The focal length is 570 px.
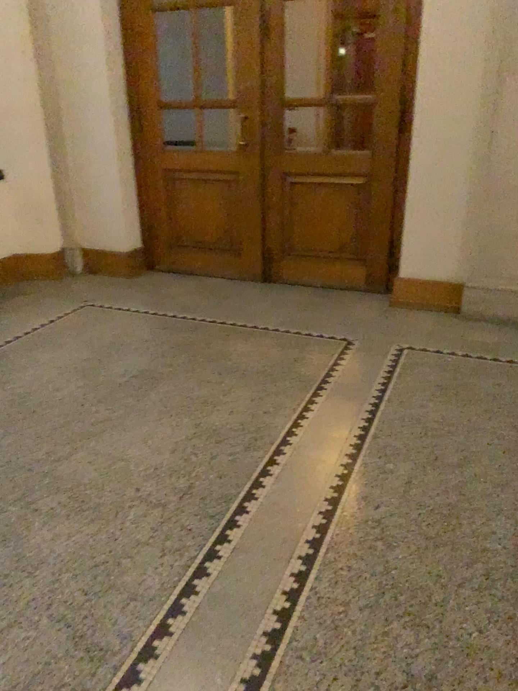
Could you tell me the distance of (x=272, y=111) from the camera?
14.2ft

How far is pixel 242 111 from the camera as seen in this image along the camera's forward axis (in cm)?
441

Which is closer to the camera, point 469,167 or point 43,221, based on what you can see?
point 469,167

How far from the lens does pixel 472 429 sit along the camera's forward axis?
265cm

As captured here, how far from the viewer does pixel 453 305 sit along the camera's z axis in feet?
13.1

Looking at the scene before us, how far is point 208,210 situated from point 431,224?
74.1 inches

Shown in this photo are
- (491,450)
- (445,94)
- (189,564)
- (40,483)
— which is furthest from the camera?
(445,94)

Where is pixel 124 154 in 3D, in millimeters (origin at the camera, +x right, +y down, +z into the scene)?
(-1139, -1566, 4852)

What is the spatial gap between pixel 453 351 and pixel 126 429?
2.01 meters

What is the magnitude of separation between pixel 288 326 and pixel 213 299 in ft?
2.69

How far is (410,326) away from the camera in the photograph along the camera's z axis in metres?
3.88

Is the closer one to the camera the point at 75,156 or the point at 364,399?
the point at 364,399

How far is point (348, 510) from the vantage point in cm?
215

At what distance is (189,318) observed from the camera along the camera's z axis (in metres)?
4.08

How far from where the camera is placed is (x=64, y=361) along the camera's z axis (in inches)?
135

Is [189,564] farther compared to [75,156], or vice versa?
[75,156]

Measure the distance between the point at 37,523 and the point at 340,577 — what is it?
1107mm

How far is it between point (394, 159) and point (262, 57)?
1240mm

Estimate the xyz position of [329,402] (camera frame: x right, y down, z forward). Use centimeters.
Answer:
(37, 33, 292)

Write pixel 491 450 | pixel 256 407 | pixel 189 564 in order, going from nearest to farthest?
pixel 189 564, pixel 491 450, pixel 256 407

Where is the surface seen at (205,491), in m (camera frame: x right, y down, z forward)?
(-0.21, 0.61, 2.26)

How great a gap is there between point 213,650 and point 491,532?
1.05 m

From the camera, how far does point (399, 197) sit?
422cm
